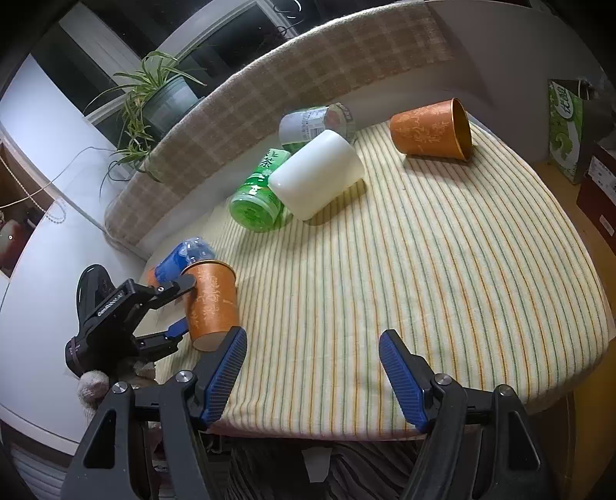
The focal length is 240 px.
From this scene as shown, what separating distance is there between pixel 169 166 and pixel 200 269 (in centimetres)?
32.2

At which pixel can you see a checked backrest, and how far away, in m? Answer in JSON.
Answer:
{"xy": [308, 77], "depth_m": 0.295}

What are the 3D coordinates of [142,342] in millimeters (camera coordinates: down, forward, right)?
(94, 221, -201)

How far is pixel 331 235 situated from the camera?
0.254 m

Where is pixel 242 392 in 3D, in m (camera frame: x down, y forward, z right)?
(0.127, 0.203, -0.067)

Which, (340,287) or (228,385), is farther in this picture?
(340,287)

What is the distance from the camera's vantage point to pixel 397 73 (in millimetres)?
279

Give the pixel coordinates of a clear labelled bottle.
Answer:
[312, 125]

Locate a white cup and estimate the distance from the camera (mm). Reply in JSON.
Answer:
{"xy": [318, 179], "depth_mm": 243}

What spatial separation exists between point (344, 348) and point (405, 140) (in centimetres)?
22.5

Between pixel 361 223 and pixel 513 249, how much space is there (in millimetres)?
153

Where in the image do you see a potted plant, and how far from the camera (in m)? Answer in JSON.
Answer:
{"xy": [162, 104], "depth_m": 0.378}

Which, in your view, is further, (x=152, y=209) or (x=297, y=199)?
(x=152, y=209)

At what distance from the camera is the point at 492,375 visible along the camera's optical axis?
111 millimetres

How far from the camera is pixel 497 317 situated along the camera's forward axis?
12.7 centimetres

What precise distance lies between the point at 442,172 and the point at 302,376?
24.9cm

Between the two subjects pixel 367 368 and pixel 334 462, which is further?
pixel 334 462

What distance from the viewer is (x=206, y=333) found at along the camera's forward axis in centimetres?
20.5

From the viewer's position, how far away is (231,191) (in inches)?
18.73

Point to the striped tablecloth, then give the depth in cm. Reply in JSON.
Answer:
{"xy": [424, 269], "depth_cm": 17.9}

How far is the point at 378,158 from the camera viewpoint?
284 millimetres

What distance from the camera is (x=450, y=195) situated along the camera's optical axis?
0.653ft
